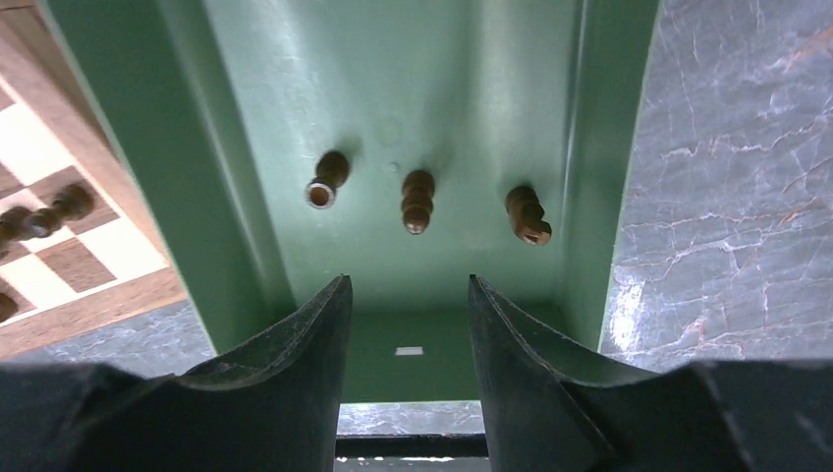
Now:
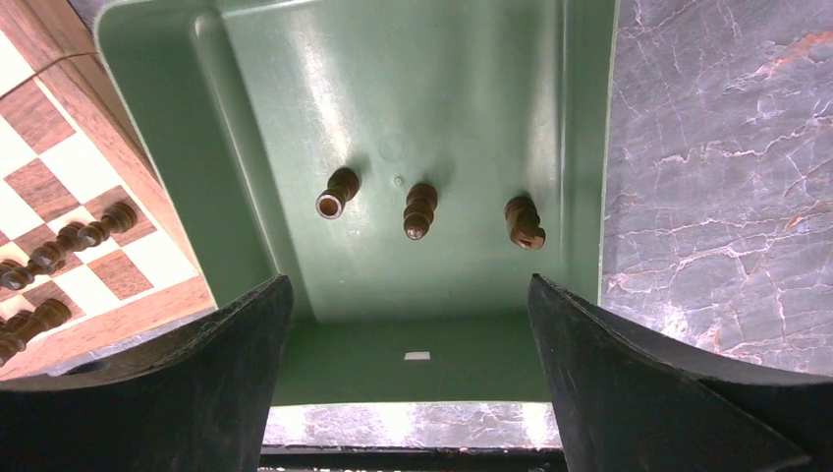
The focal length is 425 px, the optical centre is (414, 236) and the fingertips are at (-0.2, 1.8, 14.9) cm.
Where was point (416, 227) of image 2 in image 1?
[417, 221]
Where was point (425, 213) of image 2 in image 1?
[426, 205]
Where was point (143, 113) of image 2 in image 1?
[103, 84]
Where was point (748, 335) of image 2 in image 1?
[731, 326]
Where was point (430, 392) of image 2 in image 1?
[423, 389]
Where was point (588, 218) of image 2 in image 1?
[594, 212]
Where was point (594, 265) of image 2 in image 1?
[604, 260]
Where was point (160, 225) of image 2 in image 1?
[123, 212]
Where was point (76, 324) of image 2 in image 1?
[24, 319]
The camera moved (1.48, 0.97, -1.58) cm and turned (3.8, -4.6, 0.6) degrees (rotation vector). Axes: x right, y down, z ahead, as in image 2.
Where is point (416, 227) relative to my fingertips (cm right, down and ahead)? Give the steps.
Same point in image 1: (417, 221)
Lens distortion: small
Without the rotation = (417, 221) rotated by (-3.8, 4.6, -0.6) degrees = (451, 249)
Shift in x = 451 - 416 = 35 px
Pixels from centre = 451 - 414 = 37 px
Depth = (focal length · move right - pixels from centre · move ahead) / shift = (425 · 1.48 - 37 · (-1.58)) / 35 = (629 - (-58.46)) / 35 = 687.46 / 35 = 19.6 cm
Right of the camera = (x - centre x) · depth / focal length = (416 - 414) · 19.6 / 425 = 0.1 cm
Down from the camera = (y - centre y) · depth / focal length = (227 - 236) · 19.6 / 425 = -0.4 cm
Offset = (right, down, depth) - fingertips = (0.1, -0.4, 19.6) - (-0.2, 1.8, 14.9) = (0.3, -2.2, 4.7) cm
Would closing now pinch that exact spot? no
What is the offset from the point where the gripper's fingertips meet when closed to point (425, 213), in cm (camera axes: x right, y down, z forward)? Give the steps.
Same point in image 1: (426, 205)
Lens distortion: small
Without the rotation = (426, 205) rotated by (-3.8, 4.6, -0.6) degrees = (460, 233)
Shift in x = 460 - 425 = 35 px
Pixels from centre = 460 - 414 = 46 px
Depth = (focal length · move right - pixels from centre · move ahead) / shift = (425 · 1.48 - 46 · (-1.58)) / 35 = (629 - (-72.68)) / 35 = 701.68 / 35 = 20.0 cm
Right of the camera = (x - centre x) · depth / focal length = (425 - 414) · 20.0 / 425 = 0.5 cm
Down from the camera = (y - centre y) · depth / focal length = (213 - 236) · 20.0 / 425 = -1.1 cm
Offset = (right, down, depth) - fingertips = (0.5, -1.1, 20.0) - (-0.2, 1.8, 14.9) = (0.7, -2.9, 5.1) cm
Would closing now pinch that exact spot? no
